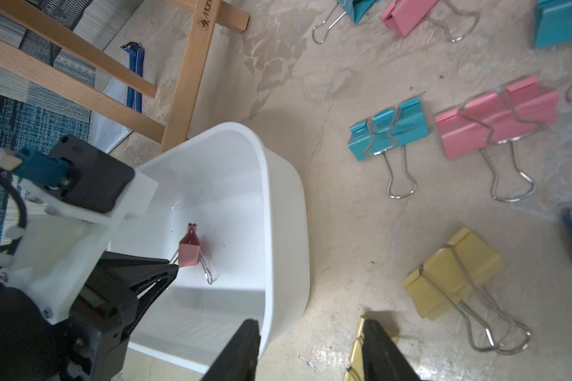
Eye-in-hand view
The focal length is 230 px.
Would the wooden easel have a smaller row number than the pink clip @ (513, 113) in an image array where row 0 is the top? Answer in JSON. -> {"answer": "yes"}
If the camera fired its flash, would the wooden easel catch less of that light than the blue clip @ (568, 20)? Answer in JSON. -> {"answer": "yes"}
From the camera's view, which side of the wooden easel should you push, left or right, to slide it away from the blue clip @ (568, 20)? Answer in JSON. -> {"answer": "right"}
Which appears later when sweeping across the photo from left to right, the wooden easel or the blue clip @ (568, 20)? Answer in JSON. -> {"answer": "the blue clip"}
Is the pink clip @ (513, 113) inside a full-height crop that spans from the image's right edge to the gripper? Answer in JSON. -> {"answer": "yes"}
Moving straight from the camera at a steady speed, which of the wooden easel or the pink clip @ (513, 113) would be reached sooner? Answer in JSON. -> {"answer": "the pink clip"}
